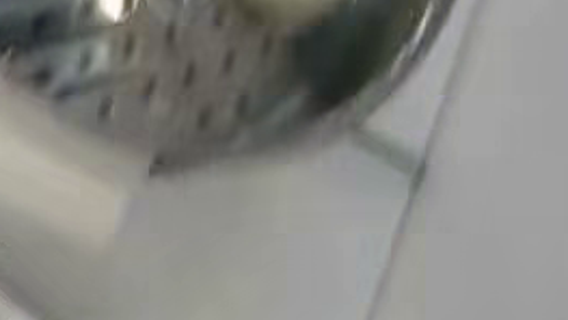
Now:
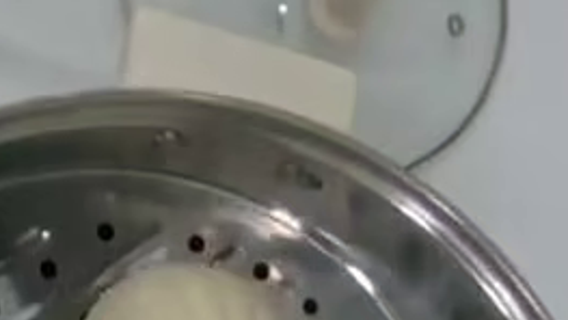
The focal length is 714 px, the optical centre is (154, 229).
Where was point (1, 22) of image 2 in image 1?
out of view
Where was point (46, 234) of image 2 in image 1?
out of view
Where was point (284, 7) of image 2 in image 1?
out of view
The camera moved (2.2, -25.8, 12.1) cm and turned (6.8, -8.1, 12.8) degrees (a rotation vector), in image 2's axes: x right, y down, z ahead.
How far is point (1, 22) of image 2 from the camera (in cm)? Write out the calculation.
Same point in image 1: out of view, so can't triangulate
Depth by eye ~ 42.7 cm
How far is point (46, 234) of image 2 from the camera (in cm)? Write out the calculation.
Same point in image 1: out of view, so can't triangulate
Depth by eye ~ 26.6 cm
